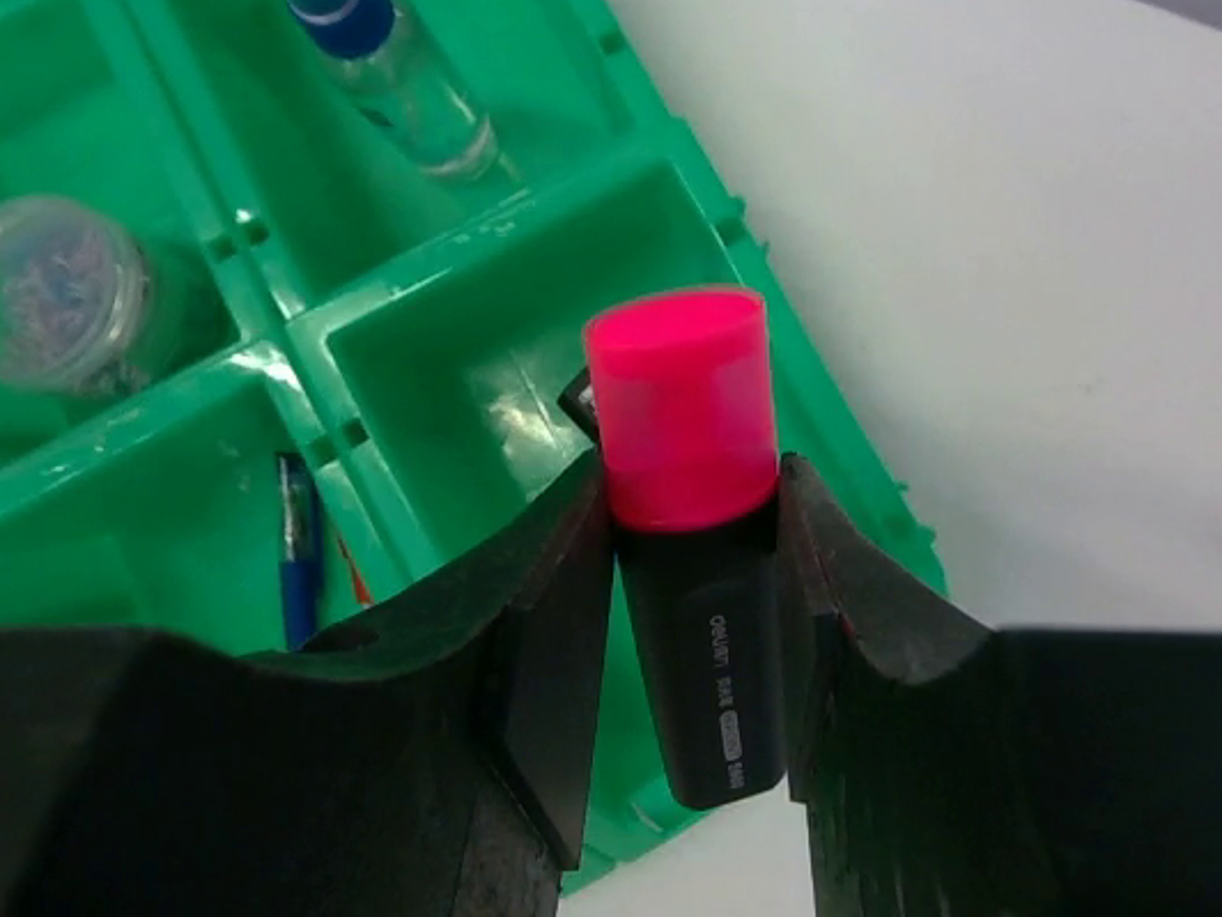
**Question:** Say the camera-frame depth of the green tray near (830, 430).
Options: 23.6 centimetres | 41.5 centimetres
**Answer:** 23.6 centimetres

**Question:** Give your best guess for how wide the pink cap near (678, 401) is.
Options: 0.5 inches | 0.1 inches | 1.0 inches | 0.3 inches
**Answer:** 1.0 inches

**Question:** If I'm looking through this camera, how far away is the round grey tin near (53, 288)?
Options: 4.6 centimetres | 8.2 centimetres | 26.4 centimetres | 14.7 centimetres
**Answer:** 26.4 centimetres

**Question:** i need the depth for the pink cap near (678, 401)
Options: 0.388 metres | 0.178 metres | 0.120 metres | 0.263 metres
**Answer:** 0.120 metres

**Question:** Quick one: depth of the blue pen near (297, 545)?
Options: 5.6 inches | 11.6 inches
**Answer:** 11.6 inches

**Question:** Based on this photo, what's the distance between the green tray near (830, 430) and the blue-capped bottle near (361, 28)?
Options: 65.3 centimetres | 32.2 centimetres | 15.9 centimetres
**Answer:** 15.9 centimetres

